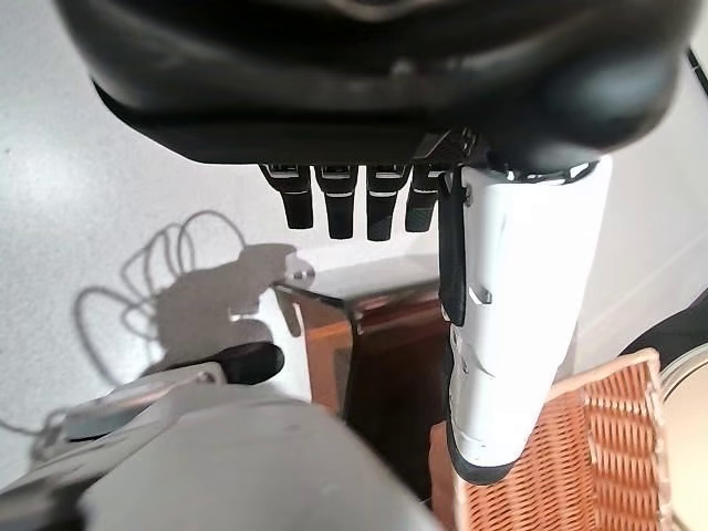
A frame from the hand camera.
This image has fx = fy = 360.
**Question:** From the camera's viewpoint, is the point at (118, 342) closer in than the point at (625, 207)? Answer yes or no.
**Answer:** yes

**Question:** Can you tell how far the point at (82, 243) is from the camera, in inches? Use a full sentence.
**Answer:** In this image, the depth of the point at (82, 243) is roughly 20.6 in.

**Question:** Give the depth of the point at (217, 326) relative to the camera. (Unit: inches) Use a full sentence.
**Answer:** In this image, the depth of the point at (217, 326) is roughly 22.5 in.

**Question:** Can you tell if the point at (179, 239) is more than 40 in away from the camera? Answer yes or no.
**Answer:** no

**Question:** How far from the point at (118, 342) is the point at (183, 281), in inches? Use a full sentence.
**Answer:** The estimated distance from the point at (118, 342) to the point at (183, 281) is 4.7 in.

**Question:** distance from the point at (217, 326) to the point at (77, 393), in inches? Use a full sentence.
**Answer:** The direct distance between the point at (217, 326) and the point at (77, 393) works out to 7.7 in.

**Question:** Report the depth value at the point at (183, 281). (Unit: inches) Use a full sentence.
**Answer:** The estimated depth of the point at (183, 281) from the camera is 22.2 in.

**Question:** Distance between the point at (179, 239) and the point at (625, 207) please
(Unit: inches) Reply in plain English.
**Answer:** Straight-line distance, the point at (179, 239) to the point at (625, 207): 42.1 in.

